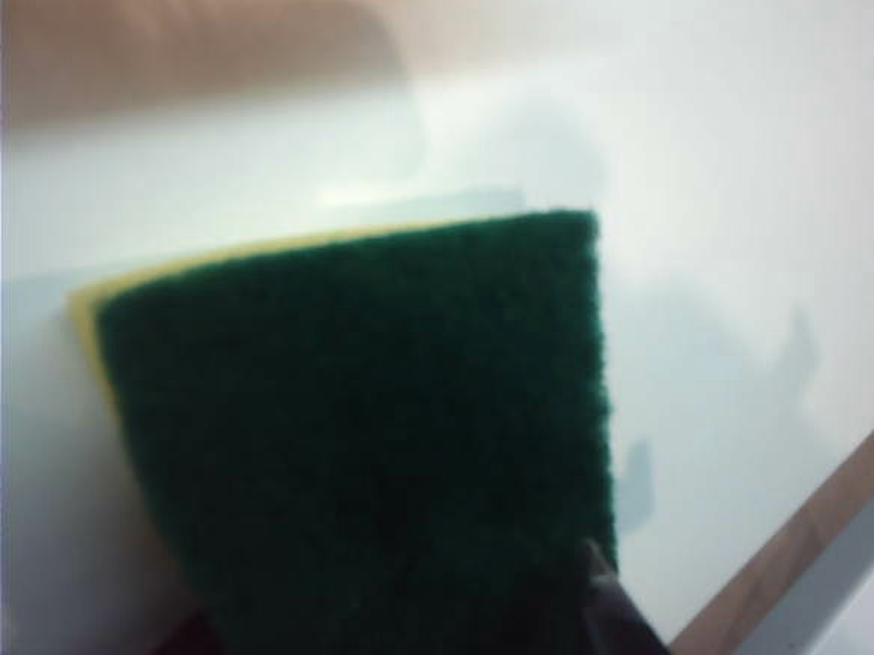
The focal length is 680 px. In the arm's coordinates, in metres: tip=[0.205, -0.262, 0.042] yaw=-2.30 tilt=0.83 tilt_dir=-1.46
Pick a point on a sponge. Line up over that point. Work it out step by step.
Sponge: pixel (364, 419)
Spot straight below the gripper: (359, 534)
Offset right in the image ≈ 0.000 m
Offset up in the image ≈ 0.018 m
Image right, in the arm's axes = (cos(yaw), sin(yaw)) = (cos(-2.30), sin(-2.30)) = (-0.666, -0.746)
Image up, in the arm's axes = (-sin(yaw), cos(yaw)) = (0.746, -0.666)
Move = offset right · image right + offset up · image up = 0.000 · (-0.666, -0.746) + 0.018 · (0.746, -0.666) = (0.013, -0.012) m
Target = tip + move = (0.205, -0.262) + (0.013, -0.012) = (0.218, -0.274) m
Distance to move = √(0.013² + (-0.012)²) = 0.018 m
Already lined up (within 0.02 m)? 0.018 < 0.02, so yes
